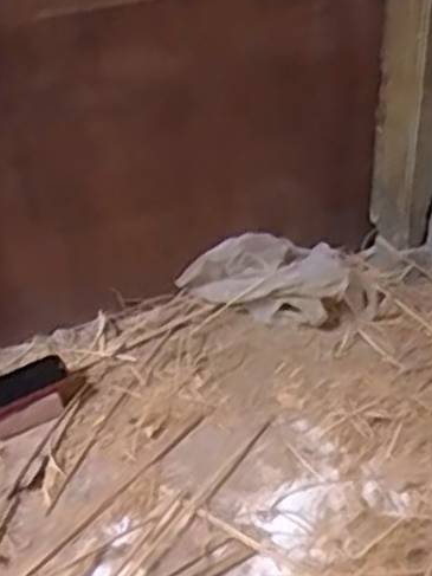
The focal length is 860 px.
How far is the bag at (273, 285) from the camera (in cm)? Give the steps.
Endpoints: (188, 266), (345, 292)
True size ~ 25.4 cm
Size in pixels = sqrt((345 - 188)**2 + (292 - 266)**2) = 159 px
Depth = focal length * true size / size in pixels = 860 * 25.4 / 159 = 137.4 cm
